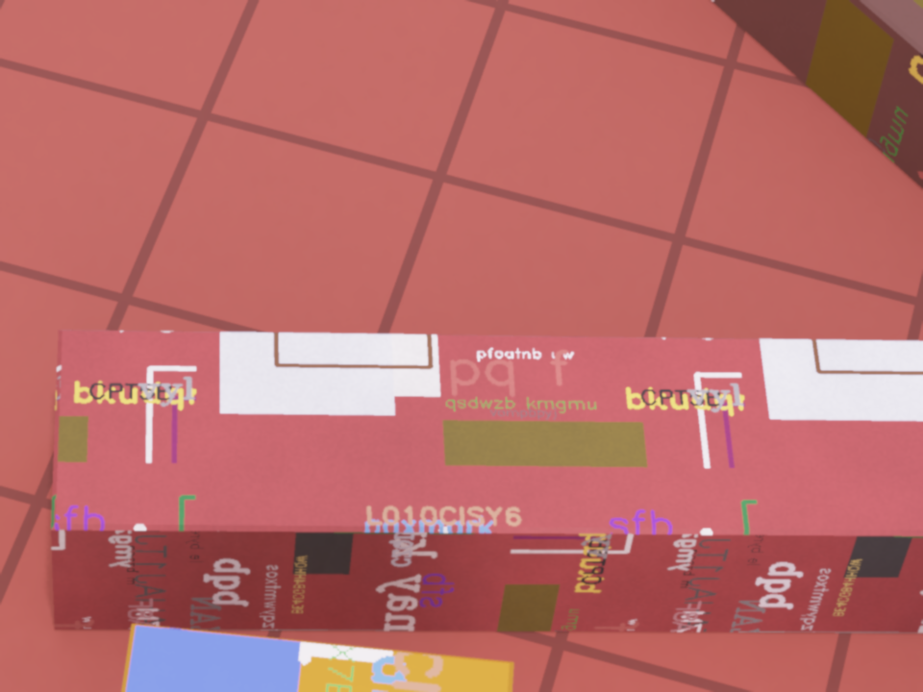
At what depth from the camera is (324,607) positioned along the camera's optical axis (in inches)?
23.51

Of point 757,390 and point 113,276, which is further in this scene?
point 113,276

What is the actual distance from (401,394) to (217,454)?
3.7 cm

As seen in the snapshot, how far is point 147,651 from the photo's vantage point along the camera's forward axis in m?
0.51

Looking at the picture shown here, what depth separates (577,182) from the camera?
0.68 meters

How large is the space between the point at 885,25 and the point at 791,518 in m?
0.13

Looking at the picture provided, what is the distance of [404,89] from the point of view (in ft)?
2.26

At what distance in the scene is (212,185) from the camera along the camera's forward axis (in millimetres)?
668

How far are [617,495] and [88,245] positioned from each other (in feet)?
0.45

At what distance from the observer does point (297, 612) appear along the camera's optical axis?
1.962 ft

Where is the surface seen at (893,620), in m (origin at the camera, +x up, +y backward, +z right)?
(-0.053, -0.610, 0.083)

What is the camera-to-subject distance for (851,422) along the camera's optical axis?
60.0 centimetres

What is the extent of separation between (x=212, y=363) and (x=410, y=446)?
1.62 inches

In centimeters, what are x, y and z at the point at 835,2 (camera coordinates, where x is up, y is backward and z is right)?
(7.3, -67.5, 8.0)

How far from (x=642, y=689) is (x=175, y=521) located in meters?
0.10

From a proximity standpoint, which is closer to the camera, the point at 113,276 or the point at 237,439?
the point at 237,439

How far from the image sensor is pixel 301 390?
594 mm

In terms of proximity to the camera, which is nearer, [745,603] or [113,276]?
[745,603]

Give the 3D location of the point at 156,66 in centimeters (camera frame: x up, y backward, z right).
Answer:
(6.0, -68.7, -6.6)

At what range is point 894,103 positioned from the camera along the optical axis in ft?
2.22

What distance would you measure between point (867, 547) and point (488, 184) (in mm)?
132
